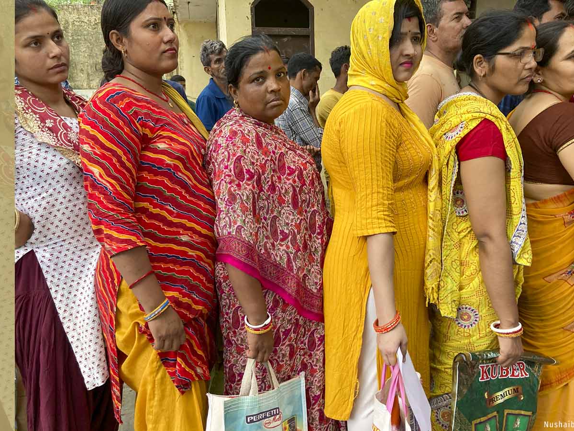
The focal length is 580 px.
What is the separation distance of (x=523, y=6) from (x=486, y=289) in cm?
230

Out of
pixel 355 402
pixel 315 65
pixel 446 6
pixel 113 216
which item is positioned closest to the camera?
pixel 113 216

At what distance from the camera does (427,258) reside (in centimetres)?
195

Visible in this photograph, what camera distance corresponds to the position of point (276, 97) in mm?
1972

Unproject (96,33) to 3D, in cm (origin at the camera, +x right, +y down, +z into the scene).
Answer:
(-434, -414, 1325)

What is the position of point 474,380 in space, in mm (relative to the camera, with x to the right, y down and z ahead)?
(619, 544, 1887)

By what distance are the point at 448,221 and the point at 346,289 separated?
0.44m

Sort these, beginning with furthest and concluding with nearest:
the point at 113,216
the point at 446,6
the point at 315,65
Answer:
the point at 315,65, the point at 446,6, the point at 113,216

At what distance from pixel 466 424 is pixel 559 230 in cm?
76

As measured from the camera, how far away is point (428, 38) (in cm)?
287

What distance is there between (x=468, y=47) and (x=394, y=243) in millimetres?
794

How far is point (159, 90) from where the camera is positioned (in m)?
1.99

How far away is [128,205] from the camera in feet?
5.55

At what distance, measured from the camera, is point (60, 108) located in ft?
7.03

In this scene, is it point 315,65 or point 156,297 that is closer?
point 156,297

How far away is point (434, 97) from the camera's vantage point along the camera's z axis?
8.63ft

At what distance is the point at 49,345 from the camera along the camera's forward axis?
2005 millimetres

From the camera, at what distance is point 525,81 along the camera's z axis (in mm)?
2029

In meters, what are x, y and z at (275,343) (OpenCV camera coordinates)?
(-0.04, 0.43, 1.92)

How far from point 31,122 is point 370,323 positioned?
4.27ft

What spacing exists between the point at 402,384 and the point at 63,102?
5.19 ft

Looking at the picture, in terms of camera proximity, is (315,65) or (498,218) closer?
(498,218)

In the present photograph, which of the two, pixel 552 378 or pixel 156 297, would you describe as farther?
pixel 552 378
